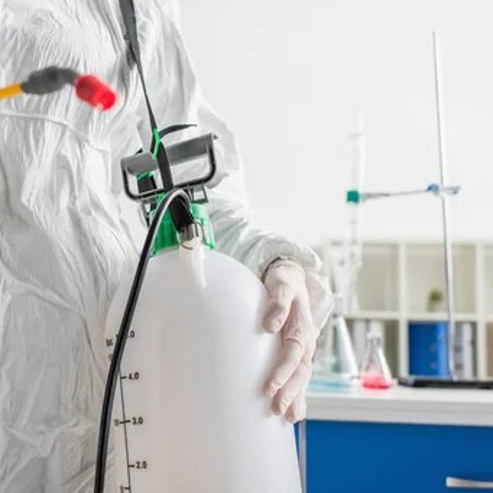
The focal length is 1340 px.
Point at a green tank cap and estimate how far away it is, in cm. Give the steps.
Location: (172, 233)
Endpoints: (155, 240), (210, 220)
Apparent span = sqrt((210 - 155)**2 + (240 - 220)**2) = 59 px
True span ~ 5.9 cm
Depth = focal length * true span / apparent span = 1340 * 5.9 / 59 = 134.0 cm
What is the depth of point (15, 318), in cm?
138.3
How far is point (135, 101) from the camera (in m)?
1.524
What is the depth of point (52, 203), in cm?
141.9
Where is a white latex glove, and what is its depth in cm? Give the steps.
Location: (292, 336)
Endpoints: (288, 260), (292, 421)
Apparent span = sqrt((292 - 288)**2 + (421 - 260)**2) = 161 px
True span ~ 16.1 cm
Depth = focal length * true span / apparent span = 1340 * 16.1 / 161 = 134.0 cm
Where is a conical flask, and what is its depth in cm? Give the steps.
Location: (334, 357)
Endpoints: (334, 389), (336, 313)
Apparent span = sqrt((336 - 334)**2 + (389 - 313)**2) = 76 px
True span ~ 15.3 cm
Depth = focal length * true span / apparent span = 1340 * 15.3 / 76 = 269.8 cm
